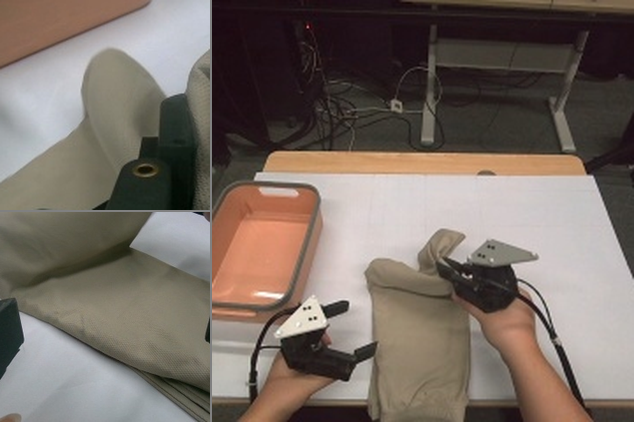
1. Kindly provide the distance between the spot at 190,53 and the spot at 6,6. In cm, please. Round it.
Taking depth into account, the spot at 190,53 and the spot at 6,6 are 17cm apart.
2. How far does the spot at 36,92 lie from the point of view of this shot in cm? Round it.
From the viewpoint of this photo, the spot at 36,92 is 30cm away.
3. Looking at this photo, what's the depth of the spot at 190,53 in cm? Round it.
The spot at 190,53 sits 30cm from the camera.
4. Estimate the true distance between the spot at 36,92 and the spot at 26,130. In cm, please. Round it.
The estimated distance from the spot at 26,130 to the spot at 36,92 is 4cm.
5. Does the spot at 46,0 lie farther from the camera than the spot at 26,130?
Yes.
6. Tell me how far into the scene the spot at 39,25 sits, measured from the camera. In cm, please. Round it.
The distance from the camera to the spot at 39,25 is 32cm.
